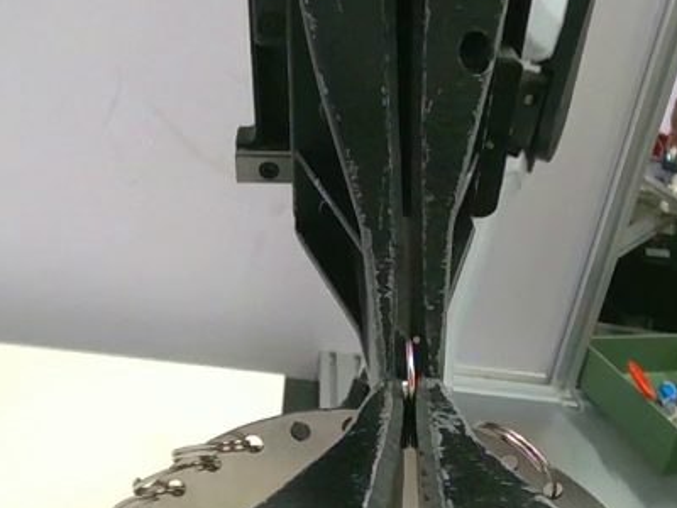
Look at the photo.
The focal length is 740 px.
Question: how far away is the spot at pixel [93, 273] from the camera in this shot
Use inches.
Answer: 31.8

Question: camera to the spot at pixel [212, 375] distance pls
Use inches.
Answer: 30.3

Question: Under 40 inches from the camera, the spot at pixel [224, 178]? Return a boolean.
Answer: True

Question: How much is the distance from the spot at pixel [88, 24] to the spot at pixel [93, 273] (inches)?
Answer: 9.8

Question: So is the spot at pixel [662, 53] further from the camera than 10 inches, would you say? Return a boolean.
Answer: True

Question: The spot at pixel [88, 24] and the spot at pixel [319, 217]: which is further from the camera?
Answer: spot at pixel [88, 24]

